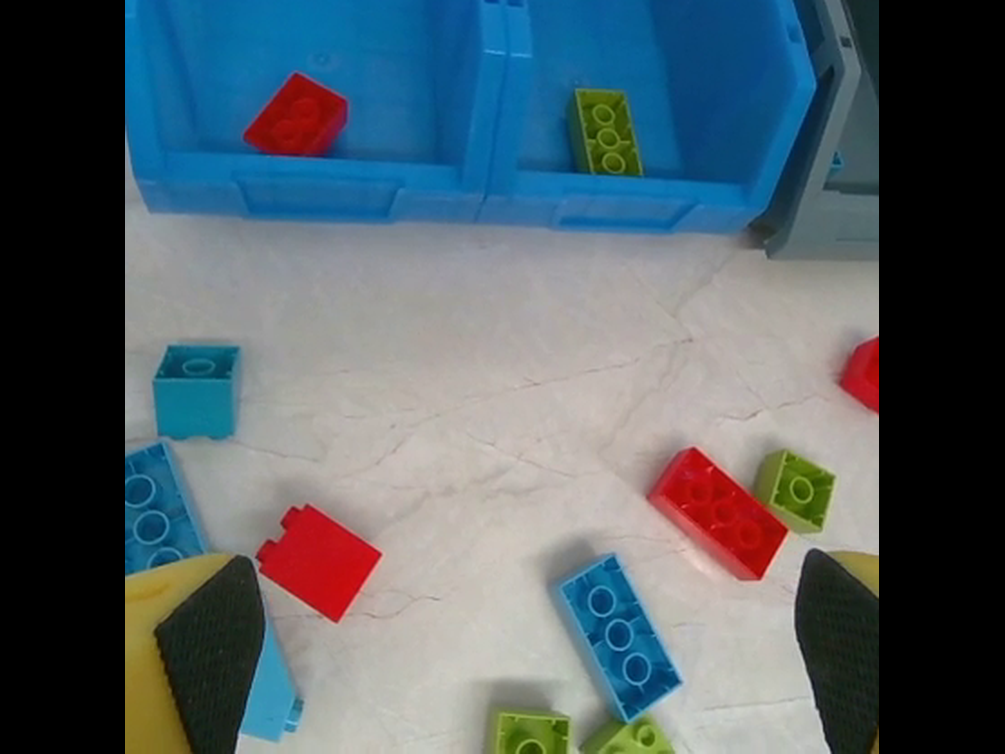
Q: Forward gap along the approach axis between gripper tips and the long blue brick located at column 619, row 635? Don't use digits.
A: Sixteen centimetres.
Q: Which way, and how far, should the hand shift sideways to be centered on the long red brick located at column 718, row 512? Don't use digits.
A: Right: ten centimetres.
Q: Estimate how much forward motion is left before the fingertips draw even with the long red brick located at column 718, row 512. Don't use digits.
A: Twenty centimetres.
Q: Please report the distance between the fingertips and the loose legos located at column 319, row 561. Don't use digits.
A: Twenty-two centimetres.
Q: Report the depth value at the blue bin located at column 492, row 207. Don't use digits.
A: Thirty-five centimetres.
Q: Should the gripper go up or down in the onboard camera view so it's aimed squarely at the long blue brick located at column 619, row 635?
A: Down.
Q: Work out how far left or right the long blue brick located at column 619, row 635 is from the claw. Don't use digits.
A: Right: four centimetres.
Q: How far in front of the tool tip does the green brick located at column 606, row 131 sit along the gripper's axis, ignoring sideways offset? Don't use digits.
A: Thirty-four centimetres.
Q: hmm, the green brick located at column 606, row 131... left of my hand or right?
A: Right.
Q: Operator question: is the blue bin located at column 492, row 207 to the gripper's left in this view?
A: Yes.
